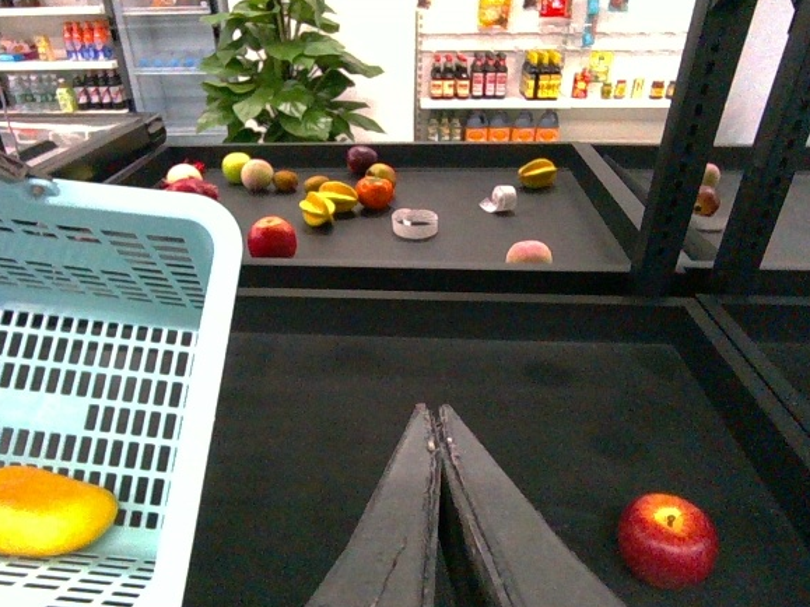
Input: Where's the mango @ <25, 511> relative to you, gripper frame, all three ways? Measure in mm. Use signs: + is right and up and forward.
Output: -262, -268, +191
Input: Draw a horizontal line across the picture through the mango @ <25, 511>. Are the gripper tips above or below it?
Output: above
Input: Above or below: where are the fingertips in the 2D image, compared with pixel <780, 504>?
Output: above
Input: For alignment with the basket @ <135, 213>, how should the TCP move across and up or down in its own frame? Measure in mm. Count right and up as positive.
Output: -156, -59
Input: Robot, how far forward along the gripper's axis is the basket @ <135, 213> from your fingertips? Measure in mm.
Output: 245
